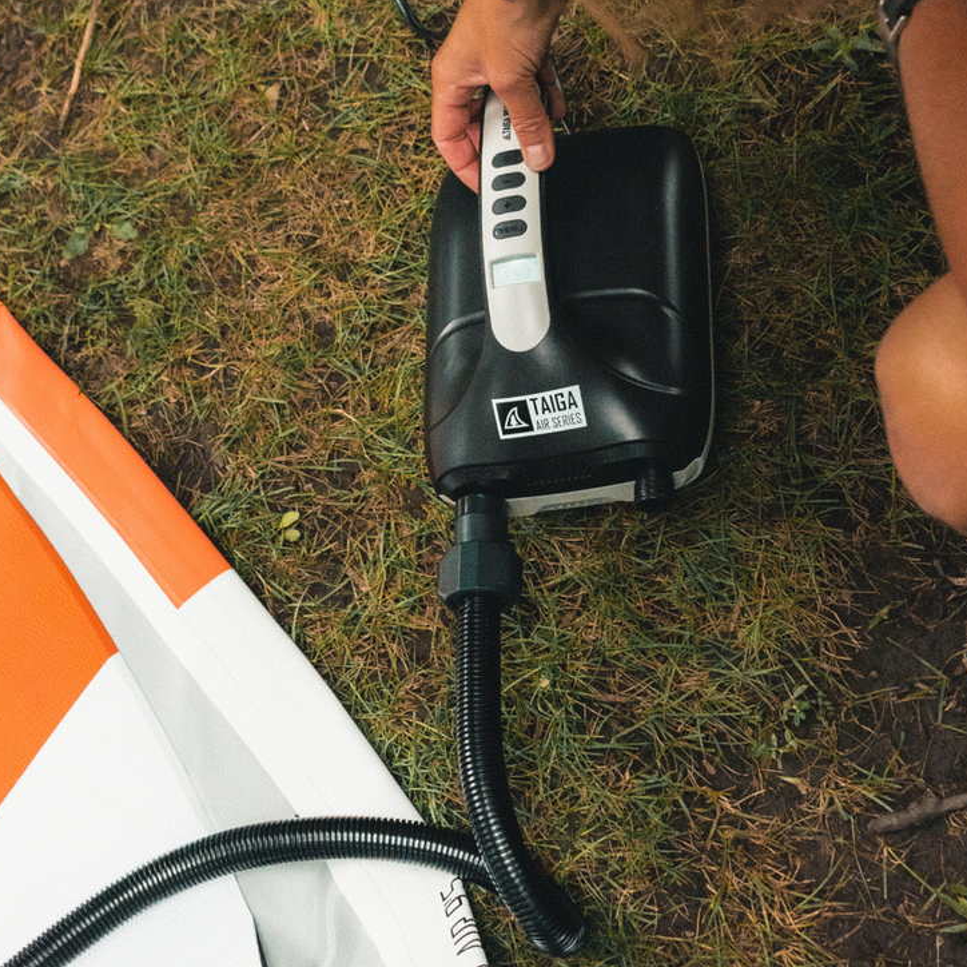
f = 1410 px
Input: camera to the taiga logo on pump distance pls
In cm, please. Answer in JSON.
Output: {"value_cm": 88.9}
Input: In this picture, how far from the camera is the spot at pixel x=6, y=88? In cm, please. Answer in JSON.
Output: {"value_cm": 118.9}
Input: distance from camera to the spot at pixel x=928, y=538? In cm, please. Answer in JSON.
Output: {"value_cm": 97.3}
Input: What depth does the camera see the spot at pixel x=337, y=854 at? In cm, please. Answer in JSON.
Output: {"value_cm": 94.9}
